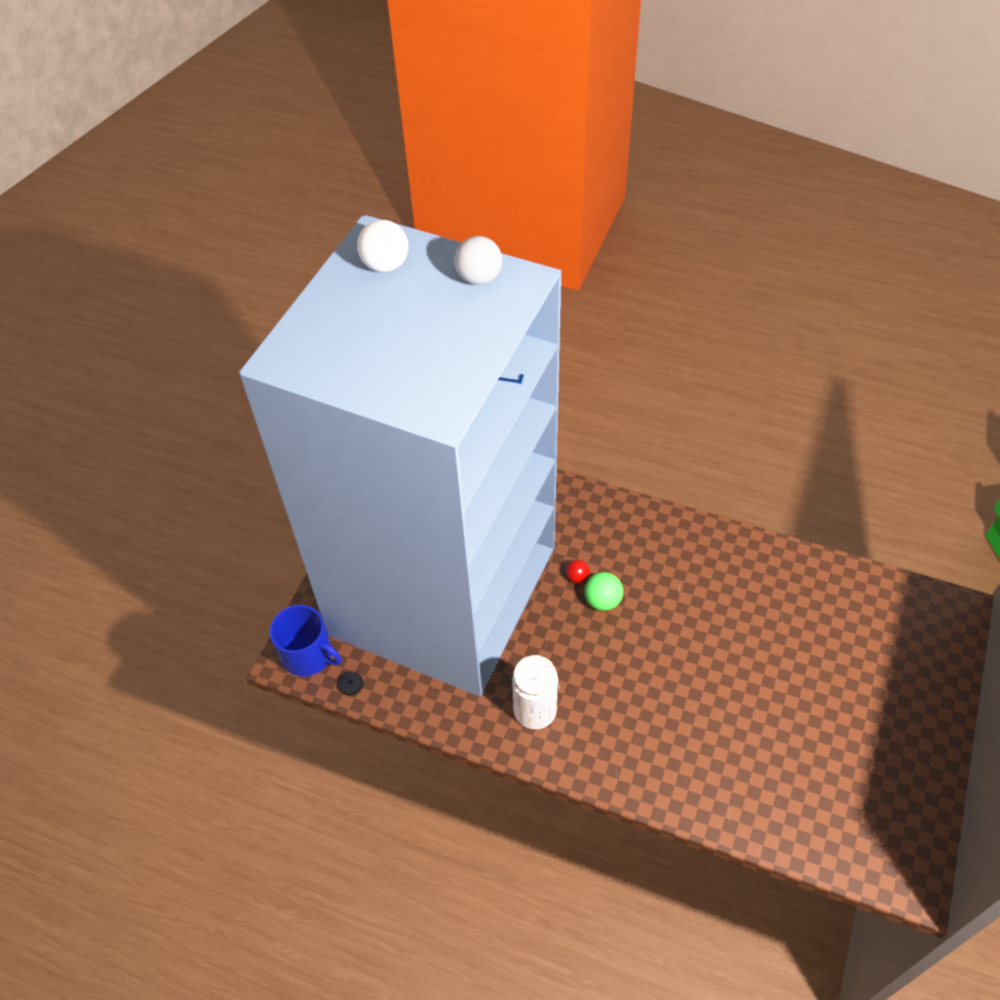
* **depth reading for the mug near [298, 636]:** 187 cm
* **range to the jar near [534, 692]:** 165 cm
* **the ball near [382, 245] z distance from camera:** 137 cm
